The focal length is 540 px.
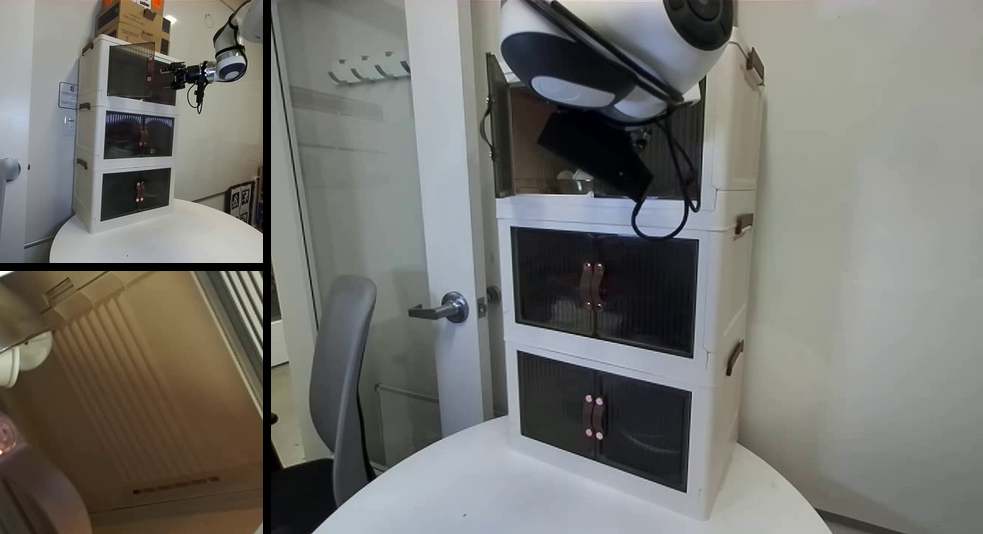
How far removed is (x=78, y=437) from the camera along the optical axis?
0.557 m

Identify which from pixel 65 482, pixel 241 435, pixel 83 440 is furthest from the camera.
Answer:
pixel 83 440

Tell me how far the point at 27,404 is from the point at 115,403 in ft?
0.385

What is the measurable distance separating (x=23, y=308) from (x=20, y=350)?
3.9cm

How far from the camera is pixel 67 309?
48.5 centimetres

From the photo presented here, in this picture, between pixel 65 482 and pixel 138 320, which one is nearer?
pixel 65 482

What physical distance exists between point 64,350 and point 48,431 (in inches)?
4.22

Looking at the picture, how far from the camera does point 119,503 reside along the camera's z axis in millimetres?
567

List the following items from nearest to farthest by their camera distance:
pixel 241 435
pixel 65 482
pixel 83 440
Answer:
pixel 65 482 < pixel 241 435 < pixel 83 440

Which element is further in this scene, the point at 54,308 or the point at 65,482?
the point at 54,308

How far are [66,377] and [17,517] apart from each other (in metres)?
0.322

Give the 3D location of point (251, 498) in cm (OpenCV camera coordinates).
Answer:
(9.5, 7.9, 46.1)

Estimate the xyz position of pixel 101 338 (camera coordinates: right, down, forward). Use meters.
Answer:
(-0.027, -0.056, 0.483)

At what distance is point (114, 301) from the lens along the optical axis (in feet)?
1.501

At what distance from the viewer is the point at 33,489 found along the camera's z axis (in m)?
0.215

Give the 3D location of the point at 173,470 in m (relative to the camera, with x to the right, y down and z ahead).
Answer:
(0.037, 0.062, 0.507)

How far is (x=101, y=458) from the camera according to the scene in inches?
21.76

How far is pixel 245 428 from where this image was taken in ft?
1.450

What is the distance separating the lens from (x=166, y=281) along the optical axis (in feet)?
1.390

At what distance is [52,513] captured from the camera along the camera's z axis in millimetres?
217

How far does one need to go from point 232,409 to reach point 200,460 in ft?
0.208

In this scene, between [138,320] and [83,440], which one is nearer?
[138,320]

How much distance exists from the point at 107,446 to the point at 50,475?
0.321 m
